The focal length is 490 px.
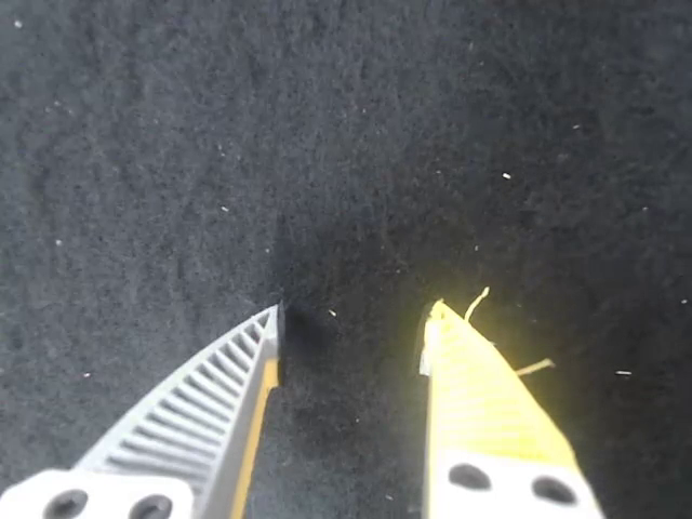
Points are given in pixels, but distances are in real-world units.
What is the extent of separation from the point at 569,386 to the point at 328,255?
0.226 ft

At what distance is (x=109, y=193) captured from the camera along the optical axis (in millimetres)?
119

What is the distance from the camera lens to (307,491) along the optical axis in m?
0.131

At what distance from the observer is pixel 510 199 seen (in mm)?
117

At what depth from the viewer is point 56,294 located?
12.4 cm

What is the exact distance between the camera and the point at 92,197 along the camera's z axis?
0.120 meters

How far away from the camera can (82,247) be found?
122 mm

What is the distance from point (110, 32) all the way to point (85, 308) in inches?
2.62

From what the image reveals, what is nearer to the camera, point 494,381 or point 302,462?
point 494,381

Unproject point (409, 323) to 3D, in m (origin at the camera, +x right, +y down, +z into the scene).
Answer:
(0.019, 0.018, 0.123)

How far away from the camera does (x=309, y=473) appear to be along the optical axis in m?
0.130

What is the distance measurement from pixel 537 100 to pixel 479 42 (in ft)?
0.061

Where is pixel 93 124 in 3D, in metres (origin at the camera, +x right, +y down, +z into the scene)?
(-0.057, -0.030, 0.117)

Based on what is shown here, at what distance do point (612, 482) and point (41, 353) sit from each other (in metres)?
0.151

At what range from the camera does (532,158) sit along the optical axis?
4.54 inches

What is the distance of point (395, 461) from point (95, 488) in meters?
0.082

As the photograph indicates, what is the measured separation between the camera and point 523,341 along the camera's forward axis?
0.401 feet

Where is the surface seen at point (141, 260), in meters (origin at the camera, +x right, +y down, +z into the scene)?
(-0.048, 0.002, 0.122)

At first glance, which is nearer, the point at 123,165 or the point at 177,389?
the point at 177,389

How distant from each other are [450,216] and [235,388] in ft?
0.207

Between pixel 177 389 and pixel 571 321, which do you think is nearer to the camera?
pixel 177 389
